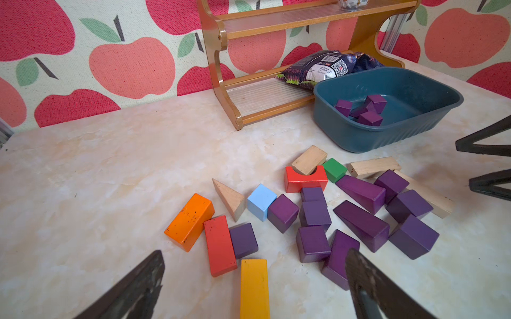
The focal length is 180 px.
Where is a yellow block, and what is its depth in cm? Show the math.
Position in the image: (254, 307)
Opposite edges: (240, 289), (268, 289)
Size in pixels = 268 − 240 = 28 px
True size ≈ 2.8 cm
Distance from the camera = focal length × true size ÷ size in pixels = 180 × 2.8 ÷ 28 = 18.0 cm
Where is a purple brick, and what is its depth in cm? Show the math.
Position in the image: (370, 228)
Opposite edges: (353, 231), (371, 214)
Size in pixels = √((371 − 353)² + (231 − 214)²) = 25 px
True size ≈ 3.1 cm
Distance from the camera = focal length × true size ÷ size in pixels = 180 × 3.1 ÷ 25 = 22.3 cm
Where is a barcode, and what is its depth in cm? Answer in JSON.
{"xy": [329, 59], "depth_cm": 41.5}
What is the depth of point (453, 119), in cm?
37.8
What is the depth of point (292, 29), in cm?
54.2
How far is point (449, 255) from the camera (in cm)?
21.4
